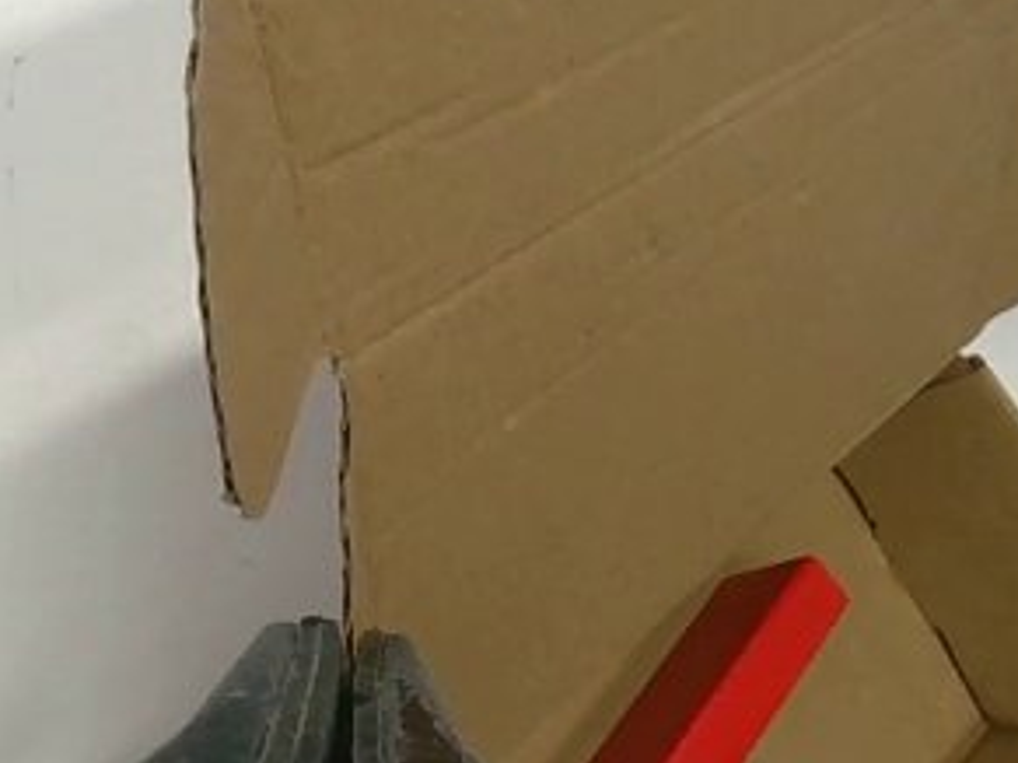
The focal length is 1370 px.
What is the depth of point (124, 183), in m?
0.27
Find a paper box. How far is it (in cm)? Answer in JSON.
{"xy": [659, 173], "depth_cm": 18.3}
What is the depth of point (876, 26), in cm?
20.5
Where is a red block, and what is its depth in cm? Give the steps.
Position in the image: (701, 729)
Edges: (655, 676), (754, 749)
Span in the image = √((754 - 655)² + (749 - 676)²) = 123 px
Actual span ≈ 2.4 cm
Depth = focal length · actual span / span in the image = 1370 · 2.4 / 123 = 26.7 cm
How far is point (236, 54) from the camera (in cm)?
13.0
